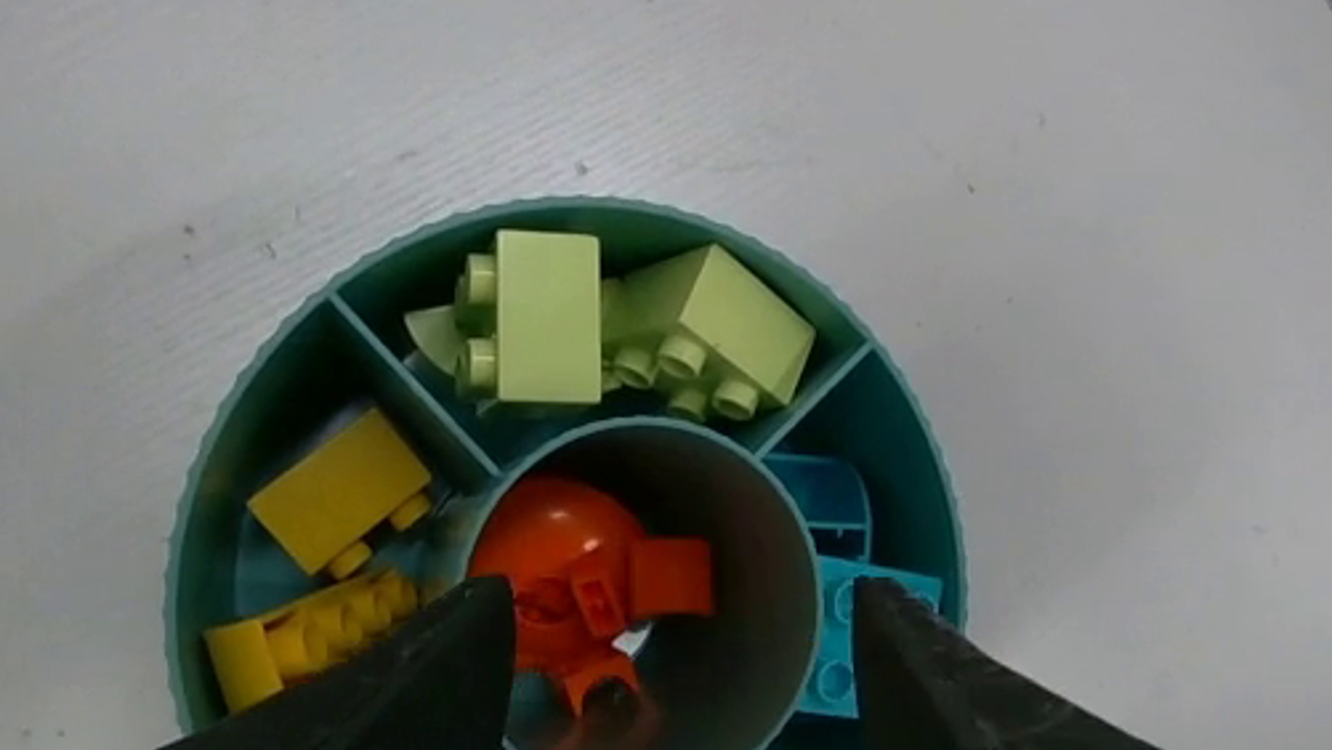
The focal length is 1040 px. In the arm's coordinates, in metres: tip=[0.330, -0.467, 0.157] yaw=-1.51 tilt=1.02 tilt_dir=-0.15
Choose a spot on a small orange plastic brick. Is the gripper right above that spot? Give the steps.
Small orange plastic brick: at (671, 578)
Spot straight below the gripper: (579, 595)
Offset right in the image ≈ 0.018 m
Offset up in the image ≈ 0.004 m
Image right, in the arm's axes = (cos(yaw), sin(yaw)) = (cos(-1.51), sin(-1.51)) = (0.061, -0.998)
Image up, in the arm's axes = (-sin(yaw), cos(yaw)) = (0.998, 0.061)
Move = offset right × image right + offset up × image up = 0.018 × (0.061, -0.998) + 0.004 × (0.998, 0.061) = (0.005, -0.018) m
New position = tip + move = (0.330, -0.467) + (0.005, -0.018) = (0.335, -0.485) m
Distance to move = √(0.005² + (-0.018)²) = 0.019 m
Lined up (within 0.02 m)? 0.019 < 0.02, so yes
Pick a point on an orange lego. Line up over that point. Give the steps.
Orange lego: at (365, 477)
Spot straight below the gripper: (579, 595)
Offset right in the image ≈ -0.043 m
Offset up in the image ≈ 0.024 m
Image right, in the arm's axes = (cos(yaw), sin(yaw)) = (cos(-1.51), sin(-1.51)) = (0.061, -0.998)
Image up, in the arm's axes = (-sin(yaw), cos(yaw)) = (0.998, 0.061)
Move = offset right × image right + offset up × image up = -0.043 × (0.061, -0.998) + 0.024 × (0.998, 0.061) = (0.021, 0.044) m
New position = tip + move = (0.330, -0.467) + (0.021, 0.044) = (0.351, -0.423) m
Distance to move = √(0.021² + 0.044²) = 0.049 m
Lined up already (within 0.02 m)? 0.049 ≥ 0.02, so no
